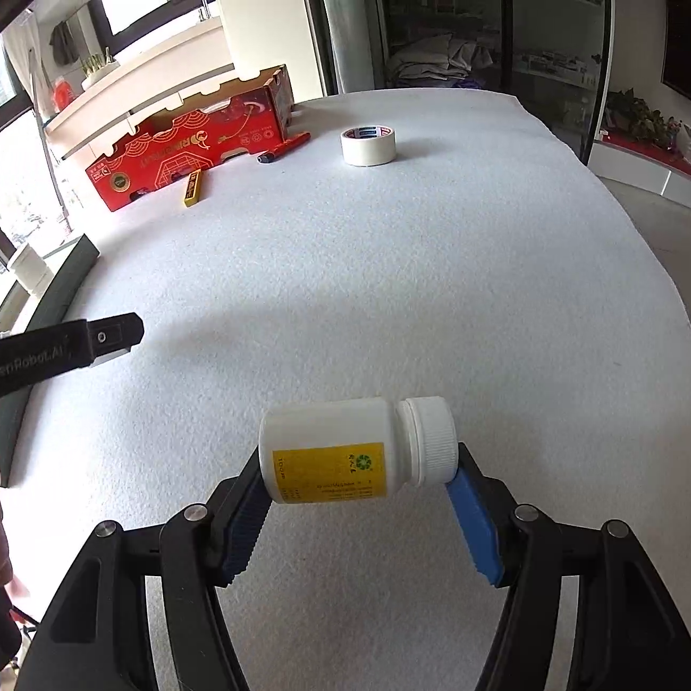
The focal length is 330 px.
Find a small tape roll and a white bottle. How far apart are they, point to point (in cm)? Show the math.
Small tape roll: at (371, 145), depth ≈ 25.4 cm
White bottle: at (362, 447), depth ≈ 9.4 cm
Offset in the image plane ≈ 22.6 cm
Depth offset = 25.4 − 9.4 = 16.0 cm
Total distance = √(offset in the image plane² + depth offset²) = √(22.6² + 16.0²) = 27.7 cm
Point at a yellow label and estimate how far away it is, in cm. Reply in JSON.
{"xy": [330, 473], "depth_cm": 9.3}
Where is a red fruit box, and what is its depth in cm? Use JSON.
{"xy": [247, 114], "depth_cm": 28.8}
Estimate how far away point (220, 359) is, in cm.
17.8
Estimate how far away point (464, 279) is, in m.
0.187
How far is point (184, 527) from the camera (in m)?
0.067
